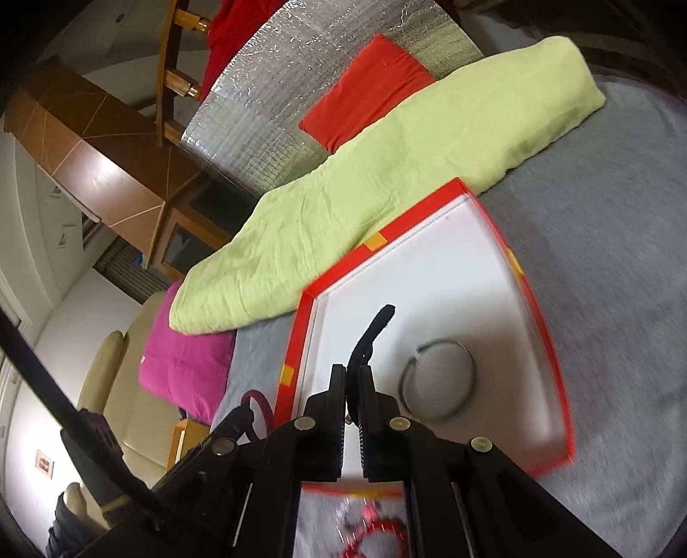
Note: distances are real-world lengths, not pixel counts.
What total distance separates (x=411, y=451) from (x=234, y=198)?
1.11 m

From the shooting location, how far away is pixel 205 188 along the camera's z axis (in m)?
0.87

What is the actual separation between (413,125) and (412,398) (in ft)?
1.08

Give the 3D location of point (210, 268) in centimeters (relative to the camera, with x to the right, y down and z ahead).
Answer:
(-30.5, -7.6, 52.5)

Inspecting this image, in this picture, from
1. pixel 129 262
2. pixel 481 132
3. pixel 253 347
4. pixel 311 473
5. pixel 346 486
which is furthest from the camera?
pixel 129 262

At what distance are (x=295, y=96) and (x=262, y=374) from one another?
0.81m

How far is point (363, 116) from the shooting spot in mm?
608

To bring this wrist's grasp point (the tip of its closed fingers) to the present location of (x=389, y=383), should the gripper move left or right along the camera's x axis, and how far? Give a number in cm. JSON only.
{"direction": "right", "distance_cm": 3.3}

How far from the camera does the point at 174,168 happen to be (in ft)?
2.63

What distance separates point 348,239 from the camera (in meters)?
0.33

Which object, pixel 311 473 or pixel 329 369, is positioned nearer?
pixel 311 473

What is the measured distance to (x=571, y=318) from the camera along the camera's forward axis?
124mm

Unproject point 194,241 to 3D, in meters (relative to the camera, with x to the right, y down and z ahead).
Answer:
(-0.600, -0.241, 0.887)

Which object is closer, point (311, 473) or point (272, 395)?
point (311, 473)

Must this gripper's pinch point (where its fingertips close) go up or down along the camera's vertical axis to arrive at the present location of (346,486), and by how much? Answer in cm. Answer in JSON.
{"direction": "down", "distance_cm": 11.1}

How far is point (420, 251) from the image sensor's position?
0.27m

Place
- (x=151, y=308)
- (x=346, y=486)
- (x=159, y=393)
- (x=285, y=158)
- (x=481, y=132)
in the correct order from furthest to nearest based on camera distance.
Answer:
(x=151, y=308) > (x=285, y=158) > (x=159, y=393) > (x=481, y=132) > (x=346, y=486)

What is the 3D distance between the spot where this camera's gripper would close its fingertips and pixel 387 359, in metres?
0.10

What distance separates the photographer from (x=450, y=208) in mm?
261

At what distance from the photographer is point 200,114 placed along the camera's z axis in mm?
652

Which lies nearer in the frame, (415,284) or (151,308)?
(415,284)

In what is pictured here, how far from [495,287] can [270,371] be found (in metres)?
0.34

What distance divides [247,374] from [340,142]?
2.247ft

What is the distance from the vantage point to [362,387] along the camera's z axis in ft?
0.33

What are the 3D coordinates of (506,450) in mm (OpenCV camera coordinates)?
(92, 86, 115)

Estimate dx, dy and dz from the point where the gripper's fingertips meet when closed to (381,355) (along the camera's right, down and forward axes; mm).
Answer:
(29, 11, 104)

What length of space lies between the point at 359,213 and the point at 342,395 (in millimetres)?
270
